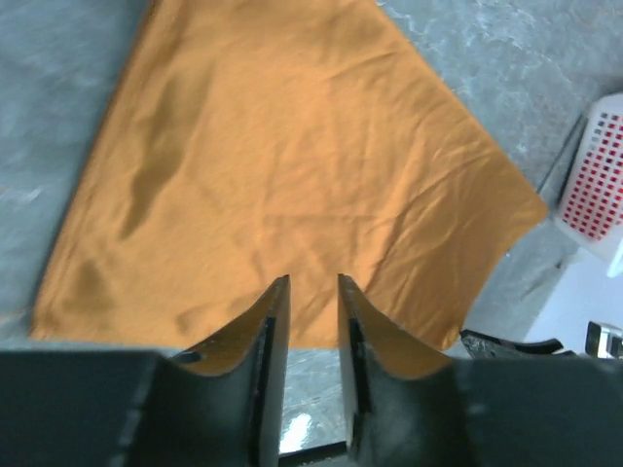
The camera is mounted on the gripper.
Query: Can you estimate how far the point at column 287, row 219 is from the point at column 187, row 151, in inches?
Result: 3.3
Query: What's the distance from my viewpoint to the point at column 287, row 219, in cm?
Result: 25.9
